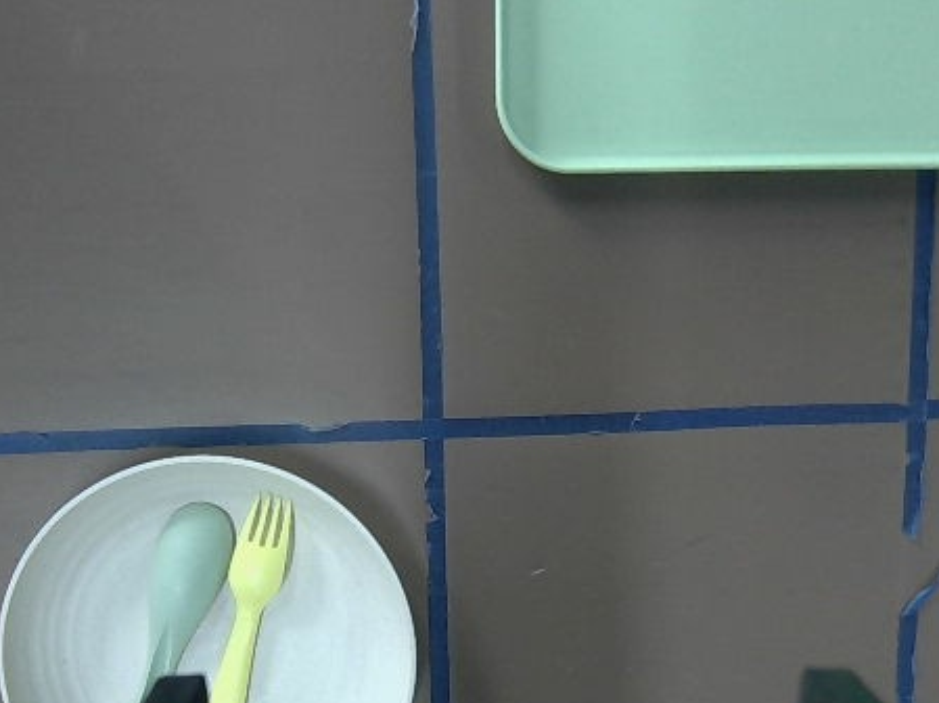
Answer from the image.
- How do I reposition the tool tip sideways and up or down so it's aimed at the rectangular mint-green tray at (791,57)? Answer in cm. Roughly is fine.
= right by 15, up by 16
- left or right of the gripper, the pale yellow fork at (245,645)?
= left
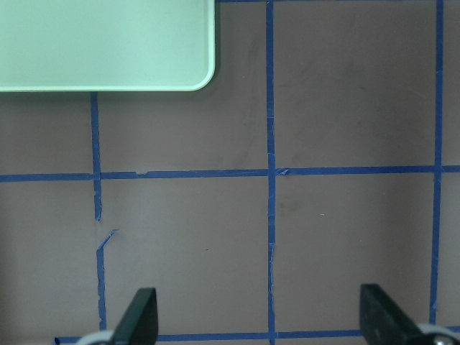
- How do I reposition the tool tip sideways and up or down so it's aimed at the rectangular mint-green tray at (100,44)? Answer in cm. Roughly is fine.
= left by 19, up by 20
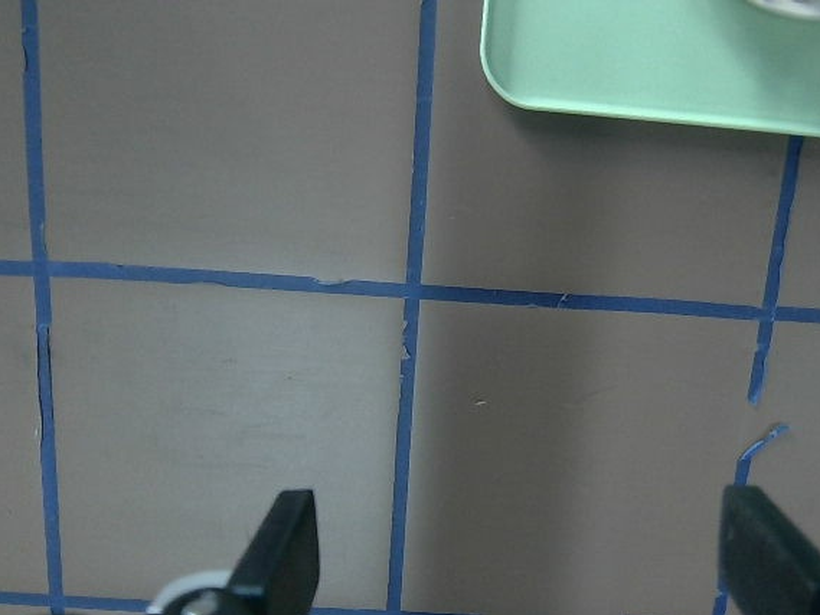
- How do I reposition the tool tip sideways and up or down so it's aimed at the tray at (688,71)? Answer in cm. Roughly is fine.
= right by 12, up by 15
